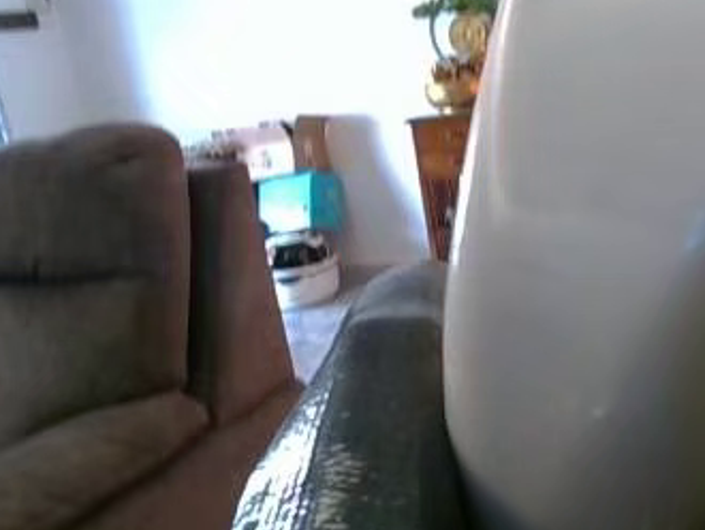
The actual distance between pixel <473, 362> and pixel <511, 464> is close to 0.8 centimetres.
In this image, the depth of pixel <511, 464> is roughly 5.8 centimetres.
From where the picture was taken, pixel <530, 477> is about 5.8 centimetres away.
Relative to the camera, pixel <473, 362> sits at a depth of 5.8 centimetres.
Pixel <524, 528> lies at a distance from pixel <462, 513> of about 0.5 centimetres.
Taking depth into account, pixel <530, 477> and pixel <466, 509> are 0.6 centimetres apart.
